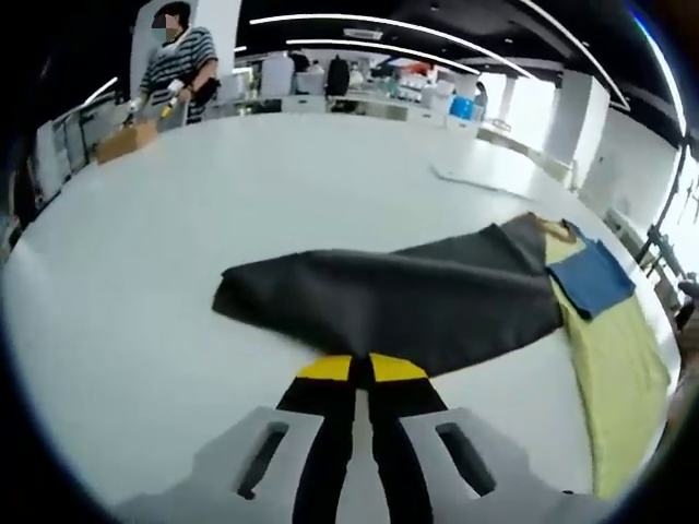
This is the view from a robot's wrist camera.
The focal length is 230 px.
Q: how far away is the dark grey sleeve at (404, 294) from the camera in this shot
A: The distance between the camera and the dark grey sleeve at (404, 294) comes out to 0.155 meters.
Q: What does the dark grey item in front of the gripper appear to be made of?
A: Fabric
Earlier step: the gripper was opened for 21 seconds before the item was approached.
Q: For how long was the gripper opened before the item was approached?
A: 21 seconds
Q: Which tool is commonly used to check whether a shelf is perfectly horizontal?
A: A spirit level
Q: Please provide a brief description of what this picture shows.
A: A gripper with yellow-marked tips is positioned at a dark grey, yellow-green and blue item on a large white surface, while a person in a striped top stands in the background of a bright room.
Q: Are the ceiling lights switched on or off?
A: The ceiling lights are switched on.
